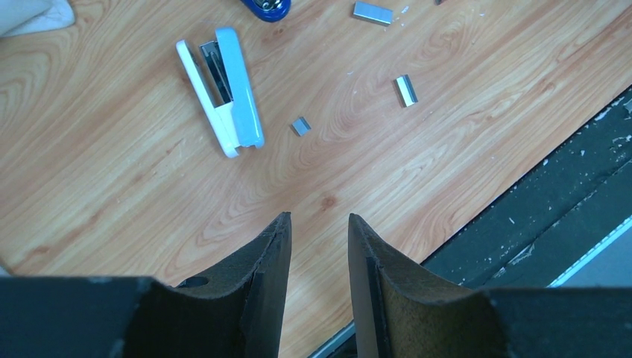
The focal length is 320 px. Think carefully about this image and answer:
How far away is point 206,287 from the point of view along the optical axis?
67mm

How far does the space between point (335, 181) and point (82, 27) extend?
26.2 centimetres

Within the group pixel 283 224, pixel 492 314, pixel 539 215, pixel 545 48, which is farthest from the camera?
pixel 539 215

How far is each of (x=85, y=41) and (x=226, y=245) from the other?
8.67 inches

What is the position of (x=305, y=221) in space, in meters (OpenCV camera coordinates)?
(-0.016, 0.039, 0.322)

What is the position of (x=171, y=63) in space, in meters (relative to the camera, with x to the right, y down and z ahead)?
(-0.136, -0.106, 0.288)

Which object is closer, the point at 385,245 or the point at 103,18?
the point at 385,245

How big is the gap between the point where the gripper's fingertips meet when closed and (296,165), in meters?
0.169

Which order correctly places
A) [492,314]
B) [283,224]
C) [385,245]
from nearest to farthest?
[492,314] < [385,245] < [283,224]

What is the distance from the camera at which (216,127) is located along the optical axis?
27.3 cm

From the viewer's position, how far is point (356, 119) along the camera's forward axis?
1.030 feet

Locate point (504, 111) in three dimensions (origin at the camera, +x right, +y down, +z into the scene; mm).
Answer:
(189, -73, 330)

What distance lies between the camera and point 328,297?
0.336 meters

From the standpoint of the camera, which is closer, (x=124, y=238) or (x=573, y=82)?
(x=124, y=238)

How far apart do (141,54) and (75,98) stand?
6.9 cm

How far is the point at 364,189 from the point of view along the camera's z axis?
1.065 ft

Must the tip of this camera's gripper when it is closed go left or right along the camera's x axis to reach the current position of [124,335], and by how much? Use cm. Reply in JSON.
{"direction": "left", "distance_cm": 1.7}

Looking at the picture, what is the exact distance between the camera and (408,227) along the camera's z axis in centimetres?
33.5

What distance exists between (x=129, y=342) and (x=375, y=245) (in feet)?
0.267

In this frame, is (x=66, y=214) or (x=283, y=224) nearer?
(x=283, y=224)

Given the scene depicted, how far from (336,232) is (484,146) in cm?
17.7

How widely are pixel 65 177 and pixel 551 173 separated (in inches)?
19.10

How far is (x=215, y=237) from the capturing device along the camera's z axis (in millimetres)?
314

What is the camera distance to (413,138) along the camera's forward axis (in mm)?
323

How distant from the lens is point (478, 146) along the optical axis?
332 millimetres

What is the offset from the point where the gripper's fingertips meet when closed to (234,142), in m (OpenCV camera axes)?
(-0.074, -0.051, 0.128)

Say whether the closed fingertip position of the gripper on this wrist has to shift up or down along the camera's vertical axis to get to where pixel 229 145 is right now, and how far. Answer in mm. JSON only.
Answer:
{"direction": "up", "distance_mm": 49}
